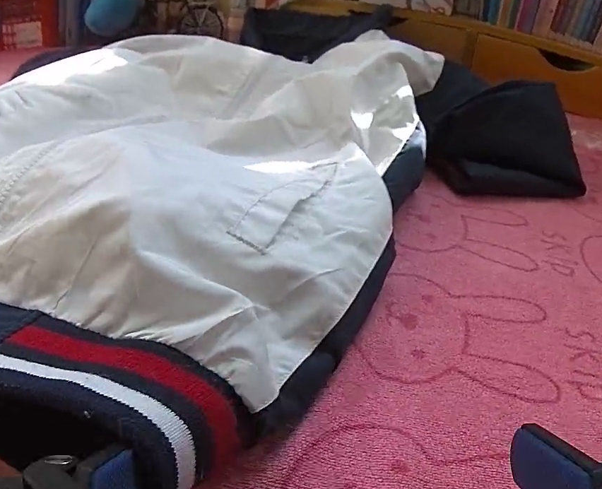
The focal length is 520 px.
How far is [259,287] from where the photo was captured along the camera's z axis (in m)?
0.199

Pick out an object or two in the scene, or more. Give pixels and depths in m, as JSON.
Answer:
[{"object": "jacket", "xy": [135, 184], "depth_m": 0.211}]

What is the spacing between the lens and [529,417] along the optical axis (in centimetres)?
19.1

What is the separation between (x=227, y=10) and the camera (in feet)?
2.318

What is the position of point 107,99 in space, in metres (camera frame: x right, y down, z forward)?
(-0.157, -0.119, 0.401)

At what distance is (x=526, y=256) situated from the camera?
11.66 inches

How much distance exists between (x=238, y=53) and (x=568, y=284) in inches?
13.80

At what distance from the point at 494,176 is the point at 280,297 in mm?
223

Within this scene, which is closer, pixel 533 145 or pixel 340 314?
pixel 340 314

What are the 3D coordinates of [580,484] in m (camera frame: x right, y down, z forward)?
(0.053, 0.045, 0.084)

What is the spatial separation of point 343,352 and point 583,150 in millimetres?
409

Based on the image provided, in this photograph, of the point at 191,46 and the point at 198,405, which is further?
the point at 191,46

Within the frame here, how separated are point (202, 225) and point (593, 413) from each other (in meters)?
0.179

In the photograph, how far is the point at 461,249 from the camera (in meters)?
0.297

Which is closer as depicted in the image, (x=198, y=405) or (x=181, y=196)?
(x=198, y=405)

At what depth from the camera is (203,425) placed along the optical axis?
148mm

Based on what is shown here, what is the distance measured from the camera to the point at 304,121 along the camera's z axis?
357 mm

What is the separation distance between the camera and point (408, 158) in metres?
0.332
